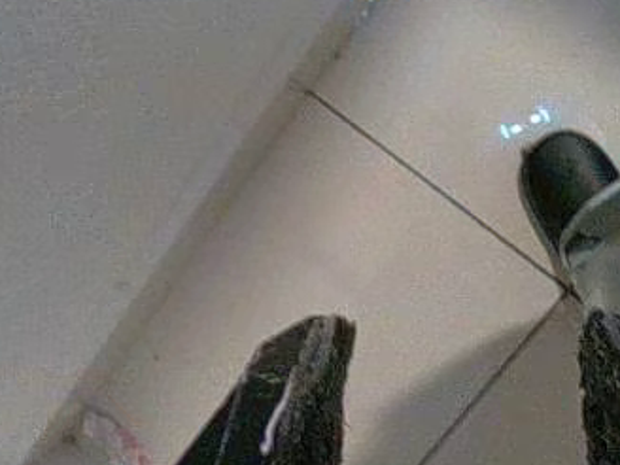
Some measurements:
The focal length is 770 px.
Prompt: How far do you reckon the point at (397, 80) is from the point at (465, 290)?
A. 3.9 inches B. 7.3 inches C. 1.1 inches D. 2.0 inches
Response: B.

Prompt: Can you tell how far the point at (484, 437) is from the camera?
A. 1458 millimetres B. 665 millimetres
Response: B.

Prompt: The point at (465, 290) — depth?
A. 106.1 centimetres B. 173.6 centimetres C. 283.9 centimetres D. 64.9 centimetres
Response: D.

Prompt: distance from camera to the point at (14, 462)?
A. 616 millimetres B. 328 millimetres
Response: A.

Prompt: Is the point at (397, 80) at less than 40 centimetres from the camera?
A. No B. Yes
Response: A.

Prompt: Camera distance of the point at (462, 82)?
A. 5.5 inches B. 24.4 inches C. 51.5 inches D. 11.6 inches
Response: B.

